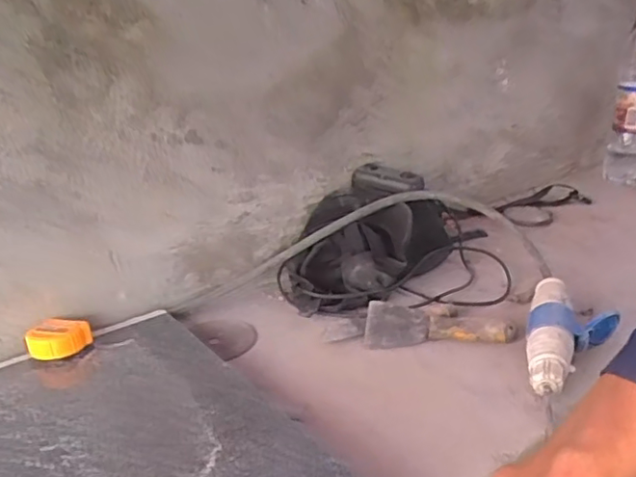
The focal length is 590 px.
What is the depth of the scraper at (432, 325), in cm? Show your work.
Opposite edges: (364, 327), (518, 328)
True size: about 18.9 cm
Apparent size = sqrt((518 - 364)^2 + (328 - 327)^2) = 154 px
Depth = focal length * true size / apparent size = 590 * 18.9 / 154 = 72.4 cm
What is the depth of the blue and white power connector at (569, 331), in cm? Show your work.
Opposite edges: (553, 277), (541, 397)
True size: about 13.4 cm
Apparent size = sqrt((553 - 541)^2 + (397 - 277)^2) = 121 px
Depth = focal length * true size / apparent size = 590 * 13.4 / 121 = 65.3 cm
